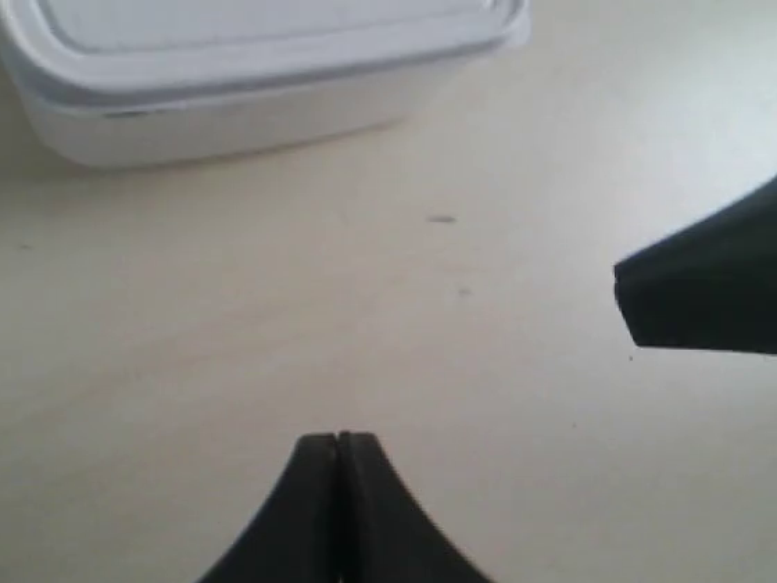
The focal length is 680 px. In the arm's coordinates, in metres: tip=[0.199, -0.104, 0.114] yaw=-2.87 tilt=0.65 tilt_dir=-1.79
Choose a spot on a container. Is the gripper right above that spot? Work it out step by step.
Container: pixel (262, 97)
Going straight down, the gripper lands at: (209, 466)
Gap right in the picture: about 0.004 m
Gap up in the picture: about 0.116 m
Picture right, in the arm's axes = (cos(yaw), sin(yaw)) = (cos(-2.87), sin(-2.87)) = (-0.963, -0.268)
Picture up, in the arm's axes = (-sin(yaw), cos(yaw)) = (0.268, -0.963)
Move = gap right * picture right + gap up * picture up = 0.004 * (-0.963, -0.268) + 0.116 * (0.268, -0.963) = (0.027, -0.113) m
New position = tip + move = (0.199, -0.104) + (0.027, -0.113) = (0.226, -0.217) m
Length of the move = sqrt(0.027^2 + (-0.113)^2) = 0.116 m
Lined up (within 0.02 m)? 0.116 >= 0.02, so no
